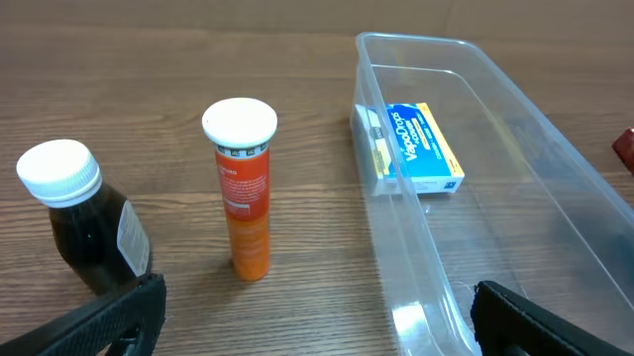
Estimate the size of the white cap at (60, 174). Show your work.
True size ≈ 3.3 cm
Opposite edges: (41, 144), (78, 202)
Apparent size = √((78 - 41)² + (202 - 144)²) = 69 px
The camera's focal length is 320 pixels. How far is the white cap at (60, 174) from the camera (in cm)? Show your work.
Distance from the camera = focal length × true size / apparent size = 320 × 3.3 / 69 = 15.3 cm
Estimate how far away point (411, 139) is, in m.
0.314
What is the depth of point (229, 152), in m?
0.147
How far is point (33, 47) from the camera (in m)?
0.441
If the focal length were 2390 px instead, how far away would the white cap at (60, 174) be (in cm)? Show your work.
Distance from the camera = focal length × true size / apparent size = 2390 × 3.3 / 69 = 114.3 cm
